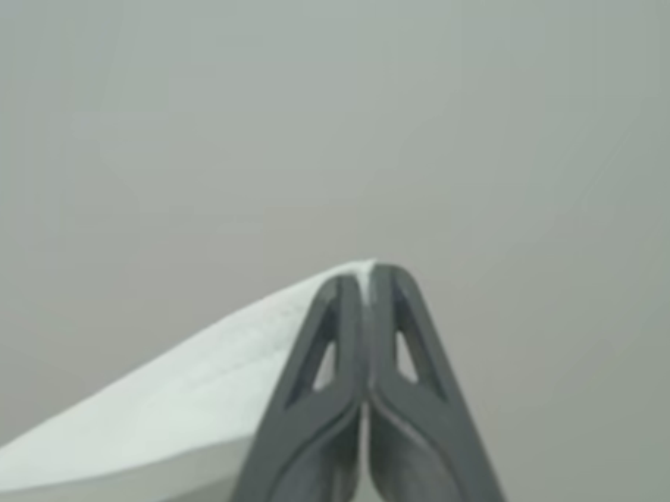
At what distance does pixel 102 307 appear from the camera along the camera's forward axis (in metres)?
0.548

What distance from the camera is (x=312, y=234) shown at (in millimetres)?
506

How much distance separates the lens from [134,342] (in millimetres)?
546

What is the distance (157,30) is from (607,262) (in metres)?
0.349

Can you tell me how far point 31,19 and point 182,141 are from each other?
15.1 centimetres

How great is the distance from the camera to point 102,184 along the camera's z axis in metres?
0.535

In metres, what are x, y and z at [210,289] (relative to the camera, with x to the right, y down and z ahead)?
(-0.089, 0.027, 0.528)

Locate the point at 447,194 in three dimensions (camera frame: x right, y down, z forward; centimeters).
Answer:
(7.5, -3.8, 48.3)

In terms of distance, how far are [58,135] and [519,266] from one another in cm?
34.6

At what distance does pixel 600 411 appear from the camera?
18.91 inches

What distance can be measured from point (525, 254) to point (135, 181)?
0.280 metres

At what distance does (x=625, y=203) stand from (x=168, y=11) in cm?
34.1

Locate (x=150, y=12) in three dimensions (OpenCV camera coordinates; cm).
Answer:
(-13.4, -17.2, 51.0)

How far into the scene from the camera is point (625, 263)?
464 millimetres

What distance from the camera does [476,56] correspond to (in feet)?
1.529

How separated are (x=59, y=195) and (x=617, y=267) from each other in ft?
1.307

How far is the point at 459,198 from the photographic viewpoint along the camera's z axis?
1.580ft

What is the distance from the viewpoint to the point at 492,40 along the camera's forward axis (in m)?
0.462
